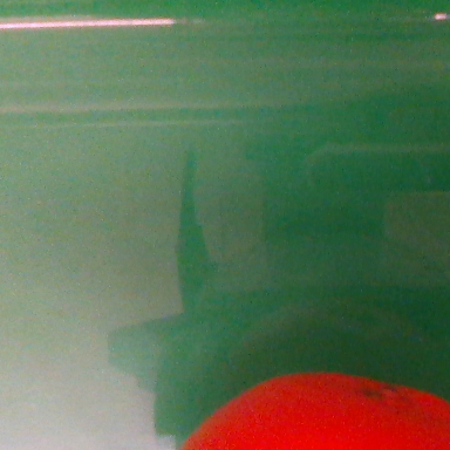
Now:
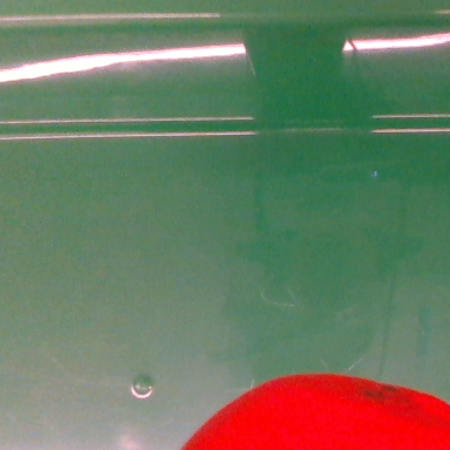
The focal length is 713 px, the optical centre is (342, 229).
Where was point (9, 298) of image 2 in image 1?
out of view
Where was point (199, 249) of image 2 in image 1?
[65, 267]
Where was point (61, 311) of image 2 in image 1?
out of view
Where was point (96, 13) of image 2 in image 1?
out of view
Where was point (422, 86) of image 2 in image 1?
out of view
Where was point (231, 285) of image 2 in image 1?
[133, 341]
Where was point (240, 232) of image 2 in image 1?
[151, 232]
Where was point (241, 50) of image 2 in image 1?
out of view
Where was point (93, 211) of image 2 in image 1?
out of view
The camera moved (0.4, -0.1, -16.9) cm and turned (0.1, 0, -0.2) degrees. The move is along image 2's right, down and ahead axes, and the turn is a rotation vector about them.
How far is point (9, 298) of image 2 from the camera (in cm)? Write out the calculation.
Match in image 1: out of view, so can't triangulate
Depth by eye ≈ 32.9 cm
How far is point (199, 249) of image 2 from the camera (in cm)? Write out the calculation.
Match in image 1: (65, 267)
Lens distortion: small
With the camera's turn undone = (65, 267) rotated by (-0.1, 0, 0.2) degrees = (65, 267)
Disparity in x = 65 − 199 = -134 px
Pixels from centre = 65 − 342 = -277 px
Depth = (focal length × move right − pixels from centre × move ahead) ÷ disparity = (713 × 0.4 − (-277) × (-16.9)) ÷ (-134) = (285.2 − 4681.3) ÷ (-134) = -4396.1 ÷ (-134) = 32.8 cm
